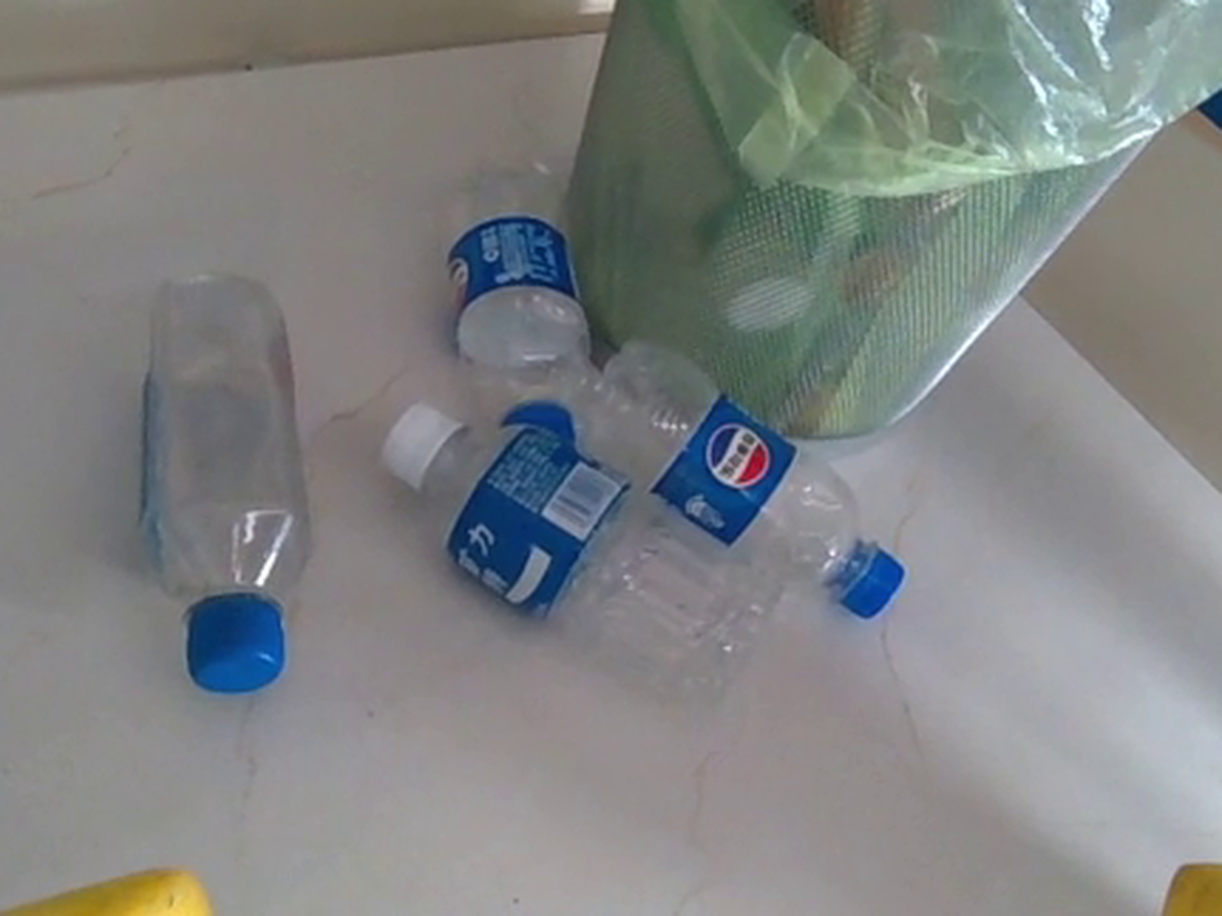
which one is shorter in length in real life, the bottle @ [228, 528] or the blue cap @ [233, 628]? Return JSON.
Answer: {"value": "blue cap"}
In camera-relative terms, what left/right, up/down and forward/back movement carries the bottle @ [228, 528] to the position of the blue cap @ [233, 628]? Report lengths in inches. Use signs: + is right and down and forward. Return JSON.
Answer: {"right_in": 0.3, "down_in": 1.2, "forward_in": -0.7}
